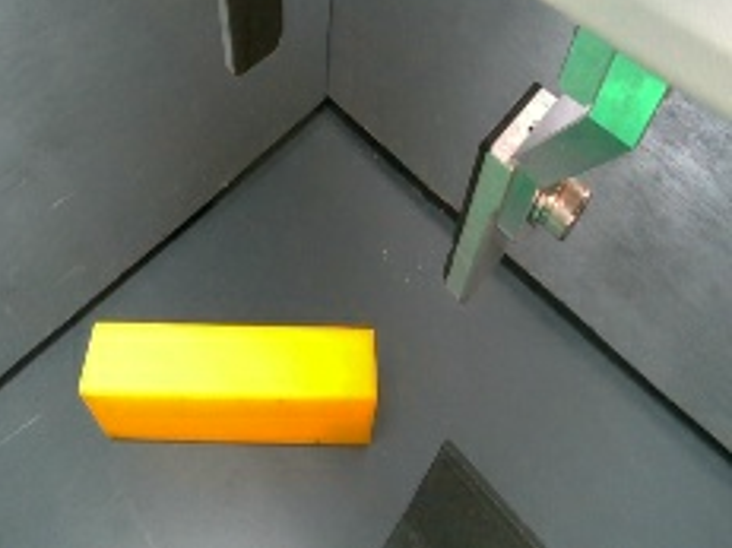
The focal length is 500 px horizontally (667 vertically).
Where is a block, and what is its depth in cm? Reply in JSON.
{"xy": [137, 381], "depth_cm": 25.0}
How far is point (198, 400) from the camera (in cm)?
25.0
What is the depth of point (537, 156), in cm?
10.6
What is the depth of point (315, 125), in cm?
40.7
